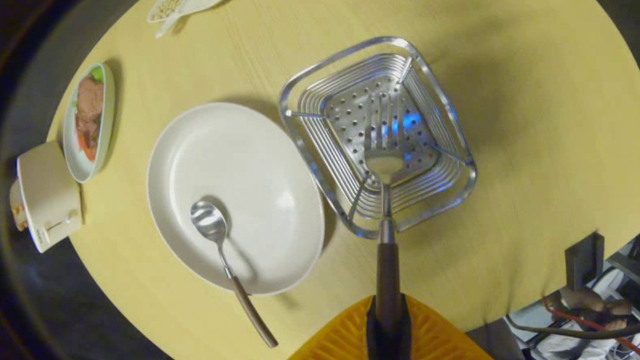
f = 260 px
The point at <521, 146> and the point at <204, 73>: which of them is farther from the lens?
The point at <204, 73>.
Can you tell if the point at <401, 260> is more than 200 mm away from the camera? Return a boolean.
True
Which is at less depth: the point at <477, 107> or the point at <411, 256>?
The point at <477, 107>.
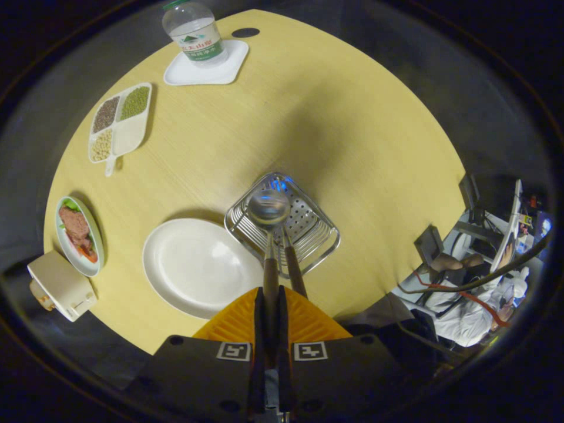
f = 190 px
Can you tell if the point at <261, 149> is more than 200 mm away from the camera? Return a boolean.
True
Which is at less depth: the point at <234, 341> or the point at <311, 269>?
The point at <234, 341>.
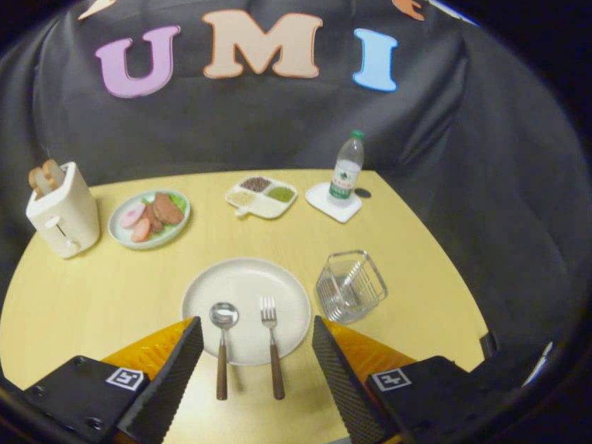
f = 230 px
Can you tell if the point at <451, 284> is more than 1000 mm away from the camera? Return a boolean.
False
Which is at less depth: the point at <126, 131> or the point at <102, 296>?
The point at <102, 296>.
